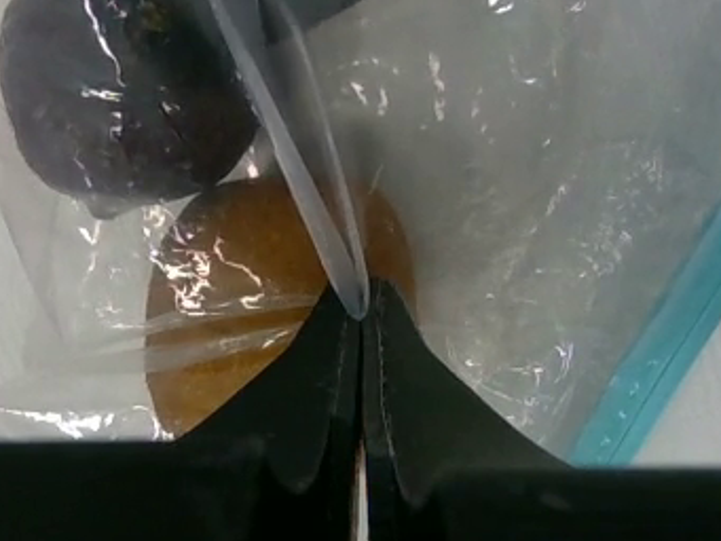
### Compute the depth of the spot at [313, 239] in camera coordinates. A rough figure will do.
15 cm.

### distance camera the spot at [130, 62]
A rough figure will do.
15 cm.

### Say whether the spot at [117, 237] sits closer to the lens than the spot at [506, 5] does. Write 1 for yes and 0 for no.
0

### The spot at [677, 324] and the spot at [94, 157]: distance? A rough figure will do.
12 cm.

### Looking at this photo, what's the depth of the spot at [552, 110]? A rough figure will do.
16 cm.

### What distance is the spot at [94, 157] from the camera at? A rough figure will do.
15 cm.

